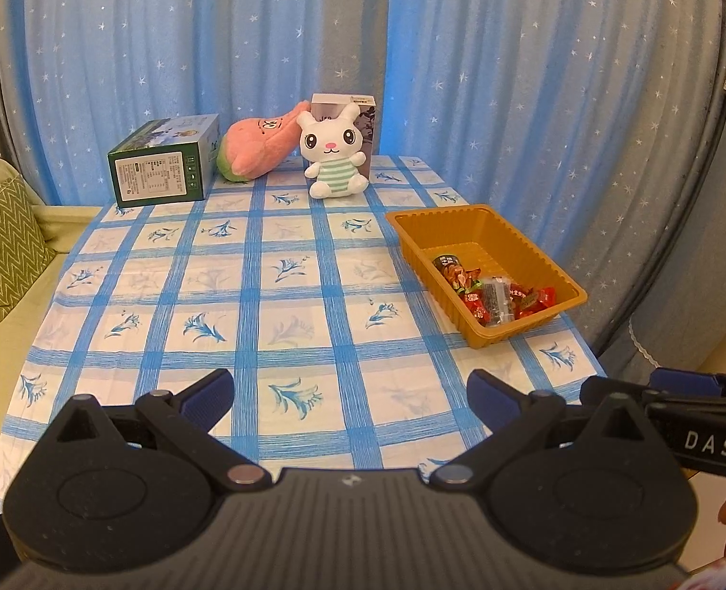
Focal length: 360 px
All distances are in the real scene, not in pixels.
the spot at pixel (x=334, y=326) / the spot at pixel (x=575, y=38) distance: 102.5 cm
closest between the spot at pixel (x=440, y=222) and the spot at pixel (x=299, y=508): the spot at pixel (x=299, y=508)
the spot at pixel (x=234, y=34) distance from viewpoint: 70.8 cm
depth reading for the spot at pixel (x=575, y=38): 67.8 cm
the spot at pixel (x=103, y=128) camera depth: 87.9 cm
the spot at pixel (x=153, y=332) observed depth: 40.5 cm
